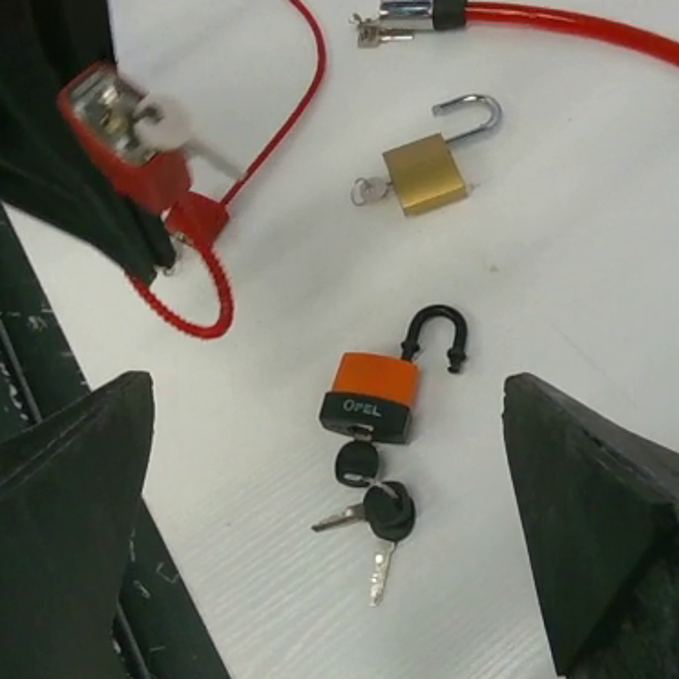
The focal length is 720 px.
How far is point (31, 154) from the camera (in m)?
0.256
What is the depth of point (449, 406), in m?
0.379
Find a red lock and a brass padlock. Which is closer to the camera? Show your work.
Red lock: at (99, 103), depth ≈ 18.5 cm
Brass padlock: at (428, 183), depth ≈ 43.4 cm
Compare the depths: 18.5 < 43.4
Answer: red lock
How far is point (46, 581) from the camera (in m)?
0.095
